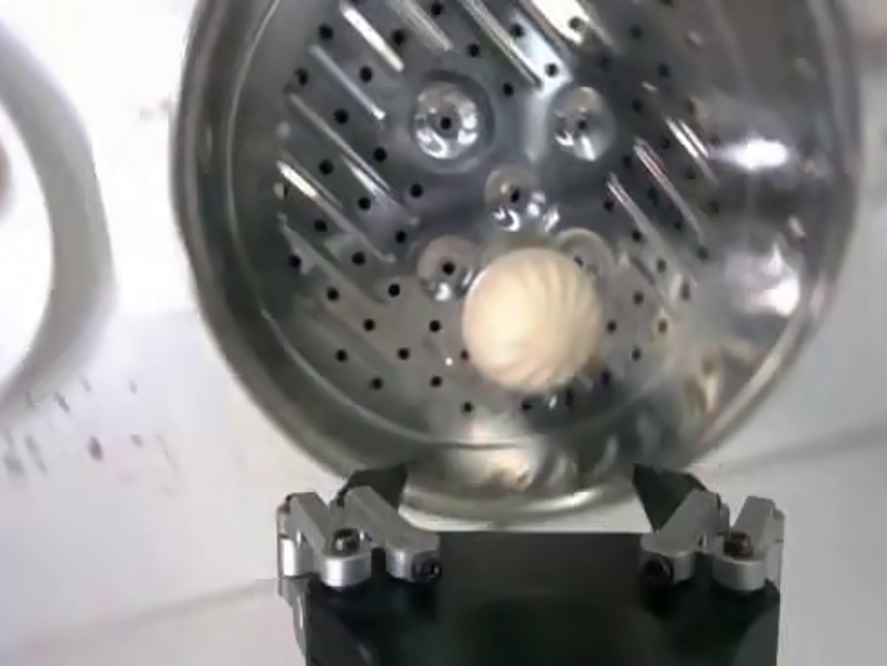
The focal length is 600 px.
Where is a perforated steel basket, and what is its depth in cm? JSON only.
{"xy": [411, 138], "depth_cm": 30.2}
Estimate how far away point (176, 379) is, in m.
0.45
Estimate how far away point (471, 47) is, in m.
0.30
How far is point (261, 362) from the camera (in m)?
0.26
